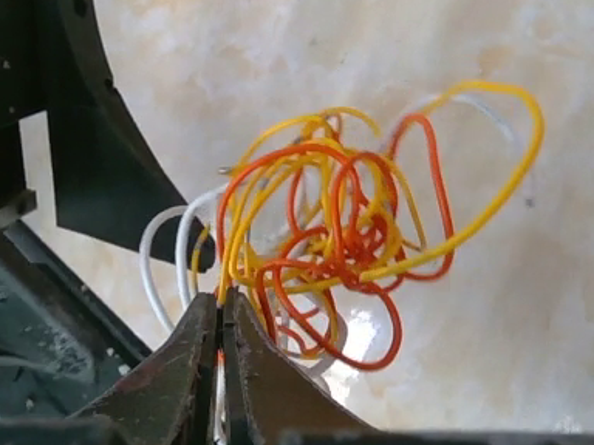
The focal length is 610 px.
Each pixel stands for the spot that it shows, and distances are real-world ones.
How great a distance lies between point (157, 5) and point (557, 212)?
0.969ft

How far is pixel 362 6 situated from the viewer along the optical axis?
0.975ft

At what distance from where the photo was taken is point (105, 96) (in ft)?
0.749

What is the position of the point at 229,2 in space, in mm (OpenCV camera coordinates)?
(-40, -131, 358)

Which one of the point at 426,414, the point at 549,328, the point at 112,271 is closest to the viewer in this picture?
the point at 549,328

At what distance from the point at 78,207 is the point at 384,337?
0.141 metres

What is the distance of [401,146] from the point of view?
273mm

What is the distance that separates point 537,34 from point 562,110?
33 mm

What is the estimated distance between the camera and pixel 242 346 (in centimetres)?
10.4

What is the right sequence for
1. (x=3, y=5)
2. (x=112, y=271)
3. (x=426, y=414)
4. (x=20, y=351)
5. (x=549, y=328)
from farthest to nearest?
1. (x=112, y=271)
2. (x=426, y=414)
3. (x=549, y=328)
4. (x=3, y=5)
5. (x=20, y=351)

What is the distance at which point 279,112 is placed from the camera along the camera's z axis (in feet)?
1.055

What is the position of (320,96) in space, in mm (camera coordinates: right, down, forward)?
(12, -63, 305)

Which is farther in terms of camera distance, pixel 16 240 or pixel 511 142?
pixel 16 240

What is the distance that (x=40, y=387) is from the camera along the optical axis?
0.411m

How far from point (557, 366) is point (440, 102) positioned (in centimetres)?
11.3

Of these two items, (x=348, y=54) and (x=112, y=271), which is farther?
(x=112, y=271)

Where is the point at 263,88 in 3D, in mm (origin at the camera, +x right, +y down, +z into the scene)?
(-18, -73, 330)

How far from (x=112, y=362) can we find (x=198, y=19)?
0.223m

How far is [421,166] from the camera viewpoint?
266mm

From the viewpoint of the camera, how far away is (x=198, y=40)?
0.370 m

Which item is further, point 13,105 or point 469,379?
point 469,379

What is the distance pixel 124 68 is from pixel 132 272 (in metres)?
0.147

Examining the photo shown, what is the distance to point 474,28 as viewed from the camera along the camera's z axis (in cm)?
26.1
